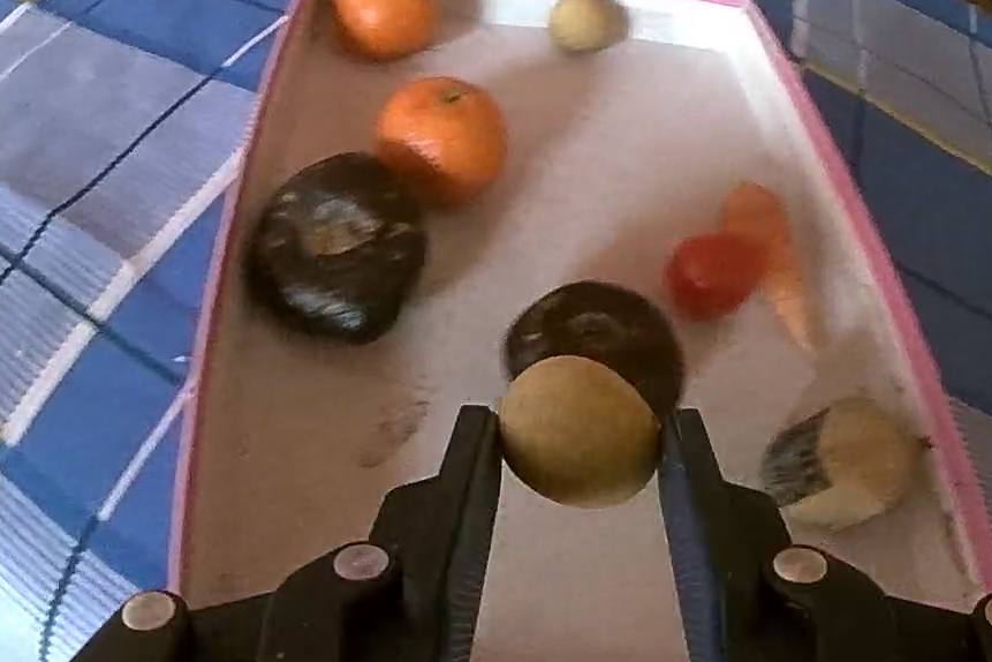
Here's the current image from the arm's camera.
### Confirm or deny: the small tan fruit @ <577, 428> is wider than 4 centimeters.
Nope

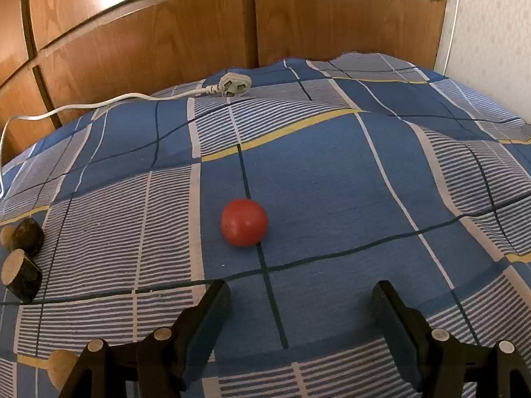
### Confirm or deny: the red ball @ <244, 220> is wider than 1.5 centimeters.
Yep

